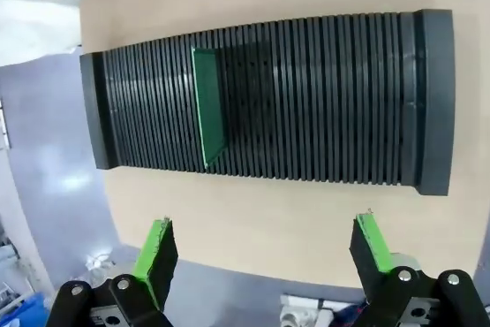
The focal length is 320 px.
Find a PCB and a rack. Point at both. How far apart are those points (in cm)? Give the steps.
PCB: pixel (208, 105), depth ≈ 33.9 cm
Rack: pixel (336, 95), depth ≈ 32.2 cm
Difference across the image ≈ 13.5 cm
Depth difference = 33.9 − 32.2 = 1.7 cm
Total distance = √(difference across the image² + depth difference²) = √(13.5² + 1.7²) = 13.6 cm
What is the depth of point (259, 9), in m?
0.353
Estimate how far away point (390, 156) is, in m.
0.316
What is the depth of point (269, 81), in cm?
34.7
